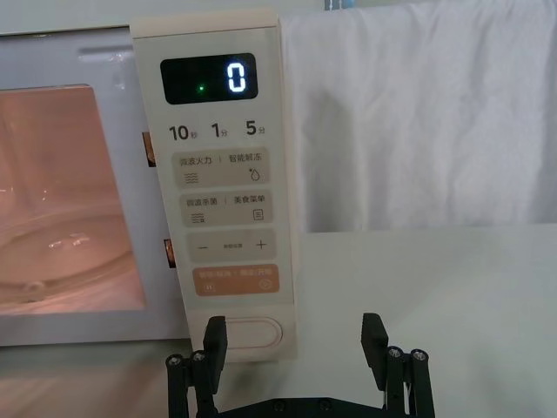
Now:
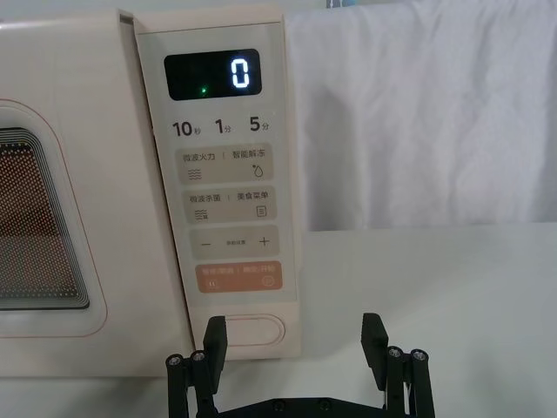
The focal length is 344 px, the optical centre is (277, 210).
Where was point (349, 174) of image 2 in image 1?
[347, 176]
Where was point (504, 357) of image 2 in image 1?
[501, 359]
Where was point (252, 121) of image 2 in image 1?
[249, 125]
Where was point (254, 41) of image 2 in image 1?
[250, 45]
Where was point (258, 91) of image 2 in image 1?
[255, 95]
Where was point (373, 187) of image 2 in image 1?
[372, 189]
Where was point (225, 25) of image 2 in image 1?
[222, 30]
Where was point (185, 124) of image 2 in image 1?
[182, 128]
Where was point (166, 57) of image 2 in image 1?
[163, 62]
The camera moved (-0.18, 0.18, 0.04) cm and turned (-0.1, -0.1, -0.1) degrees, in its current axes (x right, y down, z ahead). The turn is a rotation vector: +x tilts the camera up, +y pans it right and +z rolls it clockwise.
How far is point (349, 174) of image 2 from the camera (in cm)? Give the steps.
In image 1: (347, 176)
Lens distortion: small
Without the rotation = (347, 176) rotated by (0.1, 0.1, 0.1) degrees = (348, 176)
Disparity in y = 176 - 174 = 2 px, too small to triangulate
Estimated depth ≈ 55.1 cm
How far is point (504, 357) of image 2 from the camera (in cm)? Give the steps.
In image 1: (501, 359)
Lens distortion: small
Without the rotation = (501, 359) rotated by (0.1, 0.1, 0.1) degrees = (501, 359)
Disparity in x = 501 - 504 = -3 px, too small to triangulate
Estimated depth ≈ 26.9 cm
